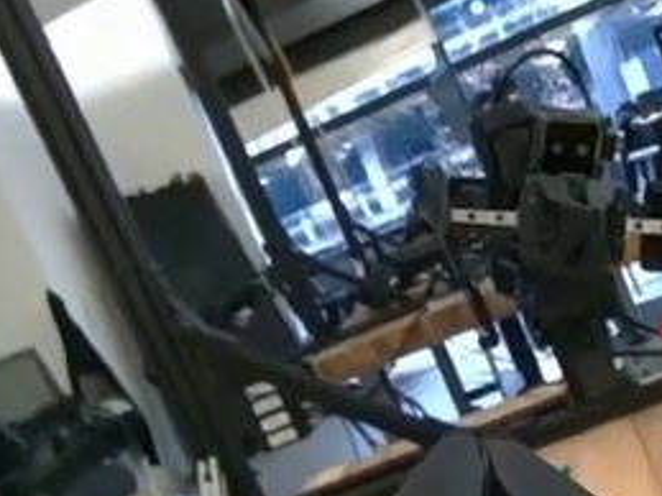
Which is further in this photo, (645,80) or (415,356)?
(645,80)

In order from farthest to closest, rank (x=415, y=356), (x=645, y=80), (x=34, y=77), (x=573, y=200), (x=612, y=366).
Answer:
(x=645, y=80), (x=415, y=356), (x=34, y=77), (x=612, y=366), (x=573, y=200)

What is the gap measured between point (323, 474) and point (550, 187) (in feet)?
1.624

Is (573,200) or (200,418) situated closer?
(573,200)

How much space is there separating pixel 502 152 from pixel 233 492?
0.420 m

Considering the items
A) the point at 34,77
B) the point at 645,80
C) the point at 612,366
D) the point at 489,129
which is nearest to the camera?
the point at 489,129

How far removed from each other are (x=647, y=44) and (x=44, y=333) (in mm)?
3147

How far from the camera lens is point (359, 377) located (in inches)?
72.72

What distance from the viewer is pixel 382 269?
7.808 feet

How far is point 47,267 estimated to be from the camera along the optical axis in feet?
12.766

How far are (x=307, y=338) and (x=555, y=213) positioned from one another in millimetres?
1579

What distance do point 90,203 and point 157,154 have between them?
353.0 centimetres

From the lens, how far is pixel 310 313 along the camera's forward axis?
225.8 centimetres

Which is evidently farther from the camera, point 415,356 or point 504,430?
point 415,356

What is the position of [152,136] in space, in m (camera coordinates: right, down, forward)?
(-0.860, -0.533, 4.259)

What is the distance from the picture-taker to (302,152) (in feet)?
12.580

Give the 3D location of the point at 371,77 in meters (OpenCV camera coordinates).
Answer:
(0.216, -0.838, 4.243)

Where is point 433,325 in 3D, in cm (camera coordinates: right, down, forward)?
(22.5, 17.0, 179.4)

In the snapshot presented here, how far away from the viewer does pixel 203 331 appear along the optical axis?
0.803 m

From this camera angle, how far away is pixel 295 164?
3845 millimetres

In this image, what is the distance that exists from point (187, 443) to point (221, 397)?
0.179ft

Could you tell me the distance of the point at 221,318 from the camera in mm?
2151

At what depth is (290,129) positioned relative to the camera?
3.855 metres
